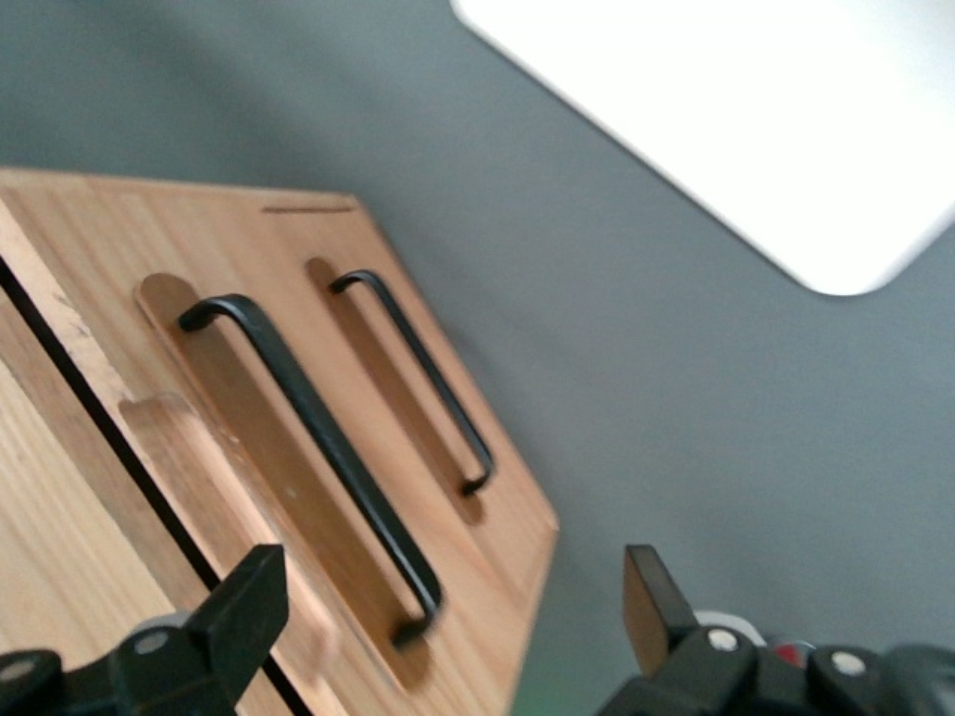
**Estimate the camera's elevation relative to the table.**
46.7 centimeters

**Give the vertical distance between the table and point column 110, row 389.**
32.3 centimeters

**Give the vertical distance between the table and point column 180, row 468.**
31.8 centimeters

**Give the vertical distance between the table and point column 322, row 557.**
29.0 centimeters

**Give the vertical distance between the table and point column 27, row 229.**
31.7 centimeters

